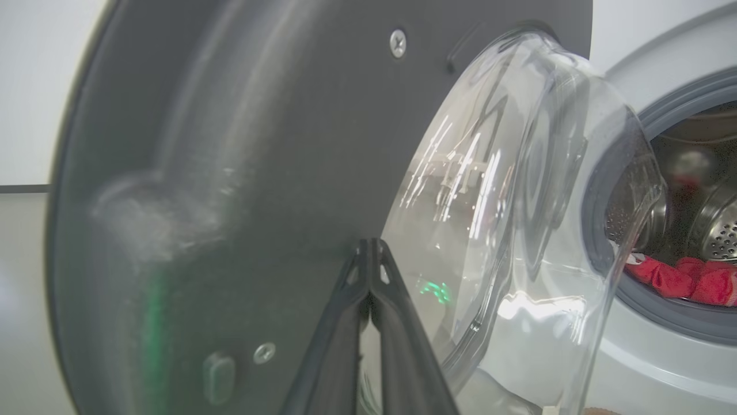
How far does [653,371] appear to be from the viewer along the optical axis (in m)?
0.400

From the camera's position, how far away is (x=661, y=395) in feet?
1.314

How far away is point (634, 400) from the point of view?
42.4 cm

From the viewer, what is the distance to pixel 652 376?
15.87 inches

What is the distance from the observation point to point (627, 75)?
0.301 meters

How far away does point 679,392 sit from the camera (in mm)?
384

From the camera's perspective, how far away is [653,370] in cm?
40.0

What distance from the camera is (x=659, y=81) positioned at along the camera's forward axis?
0.970ft
